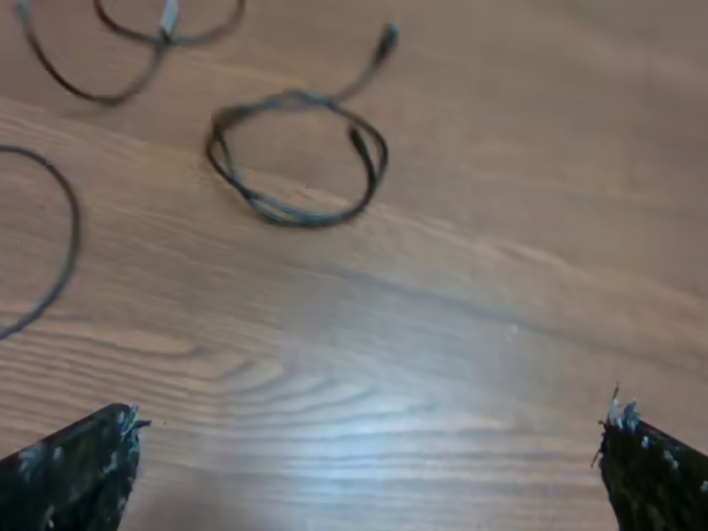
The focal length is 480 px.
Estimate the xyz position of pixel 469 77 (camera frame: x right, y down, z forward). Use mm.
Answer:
(129, -210, 527)

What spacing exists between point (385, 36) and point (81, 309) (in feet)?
1.341

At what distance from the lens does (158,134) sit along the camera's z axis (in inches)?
16.96

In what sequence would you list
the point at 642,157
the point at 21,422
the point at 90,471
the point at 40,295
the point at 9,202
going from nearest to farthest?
the point at 90,471 → the point at 21,422 → the point at 40,295 → the point at 9,202 → the point at 642,157

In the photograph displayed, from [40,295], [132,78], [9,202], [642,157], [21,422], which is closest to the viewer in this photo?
[21,422]

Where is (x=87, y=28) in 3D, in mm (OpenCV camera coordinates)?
(-255, -228, 470)

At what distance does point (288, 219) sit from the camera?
1.357 feet

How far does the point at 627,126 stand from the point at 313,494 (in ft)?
1.681

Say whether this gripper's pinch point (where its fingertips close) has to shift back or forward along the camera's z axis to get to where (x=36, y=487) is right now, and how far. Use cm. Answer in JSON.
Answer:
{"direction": "back", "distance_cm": 2.5}

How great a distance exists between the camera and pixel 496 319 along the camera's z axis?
404mm

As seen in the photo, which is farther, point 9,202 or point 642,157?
point 642,157

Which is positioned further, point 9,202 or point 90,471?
point 9,202

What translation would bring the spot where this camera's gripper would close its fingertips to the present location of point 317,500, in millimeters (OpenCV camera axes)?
(-28, 125, 230)

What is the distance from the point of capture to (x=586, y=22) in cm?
60.8

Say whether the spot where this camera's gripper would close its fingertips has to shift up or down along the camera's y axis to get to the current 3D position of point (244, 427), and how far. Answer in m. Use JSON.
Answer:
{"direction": "down", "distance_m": 0.079}

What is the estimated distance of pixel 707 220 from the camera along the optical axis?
0.493 meters

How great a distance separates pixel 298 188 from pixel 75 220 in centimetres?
17.8

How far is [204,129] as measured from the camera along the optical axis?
1.446 ft

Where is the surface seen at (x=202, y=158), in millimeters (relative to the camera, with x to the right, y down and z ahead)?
(-132, -94, 427)

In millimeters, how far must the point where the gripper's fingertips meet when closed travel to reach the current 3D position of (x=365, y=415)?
269

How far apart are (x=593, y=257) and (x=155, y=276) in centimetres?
38.9

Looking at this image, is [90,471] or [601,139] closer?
[90,471]

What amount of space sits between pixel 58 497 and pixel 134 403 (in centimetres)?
28.6

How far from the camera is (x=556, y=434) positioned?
0.369 metres

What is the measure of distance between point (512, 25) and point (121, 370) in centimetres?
56.7

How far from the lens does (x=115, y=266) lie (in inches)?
14.72

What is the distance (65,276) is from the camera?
0.365m
